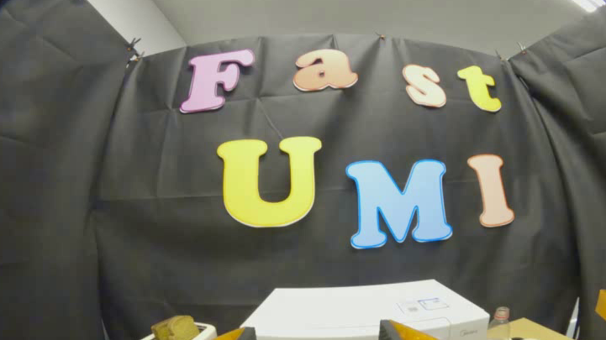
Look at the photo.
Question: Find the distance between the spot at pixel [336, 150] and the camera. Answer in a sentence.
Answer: In this image, the depth of the spot at pixel [336, 150] is roughly 37.3 inches.

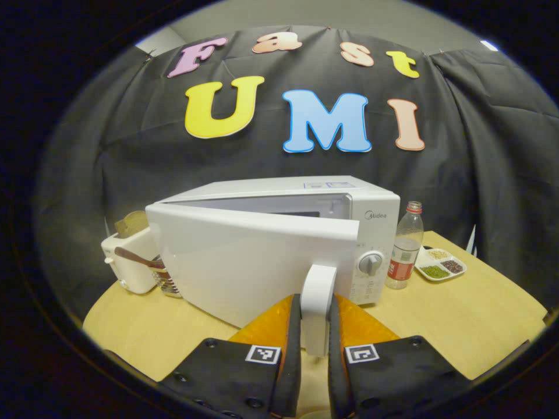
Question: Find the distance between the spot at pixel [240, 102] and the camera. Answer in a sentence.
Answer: In this image, the depth of the spot at pixel [240, 102] is roughly 25.2 inches.

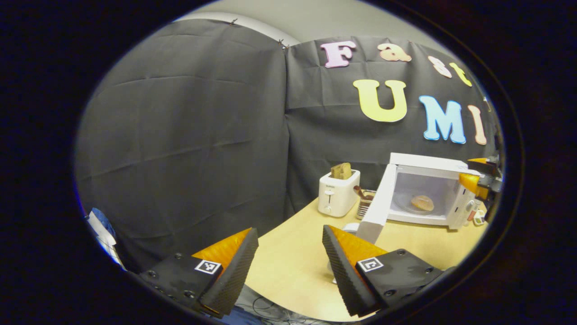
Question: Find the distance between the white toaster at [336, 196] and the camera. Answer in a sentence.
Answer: In this image, the depth of the white toaster at [336, 196] is roughly 21.1 inches.

